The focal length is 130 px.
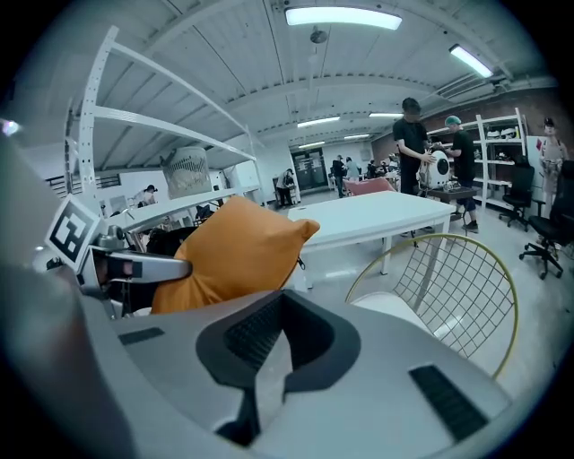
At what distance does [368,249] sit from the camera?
150.3 centimetres

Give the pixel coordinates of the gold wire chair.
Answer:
(449, 288)

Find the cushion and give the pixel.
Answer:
(230, 256)

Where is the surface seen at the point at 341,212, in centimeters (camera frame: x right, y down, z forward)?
(27.7, -6.2, 65.4)

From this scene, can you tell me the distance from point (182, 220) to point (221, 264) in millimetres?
4019

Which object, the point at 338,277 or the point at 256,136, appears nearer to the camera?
the point at 338,277

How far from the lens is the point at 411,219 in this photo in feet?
1.31

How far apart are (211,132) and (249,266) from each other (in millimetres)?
1968

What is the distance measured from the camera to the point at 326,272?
1.34m

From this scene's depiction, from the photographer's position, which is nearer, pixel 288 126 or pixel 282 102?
pixel 282 102

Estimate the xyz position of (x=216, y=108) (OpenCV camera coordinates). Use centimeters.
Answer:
(-66.7, -112.1, 96.2)

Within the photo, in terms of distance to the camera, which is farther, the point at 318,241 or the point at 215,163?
the point at 215,163

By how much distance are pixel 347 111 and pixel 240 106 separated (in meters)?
3.33

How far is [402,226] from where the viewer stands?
0.42 m

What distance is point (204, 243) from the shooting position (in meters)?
0.17

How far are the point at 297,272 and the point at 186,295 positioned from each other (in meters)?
0.45

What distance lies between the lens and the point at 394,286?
90.0cm

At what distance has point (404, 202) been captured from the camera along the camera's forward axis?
0.58m

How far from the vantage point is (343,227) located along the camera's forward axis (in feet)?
1.58
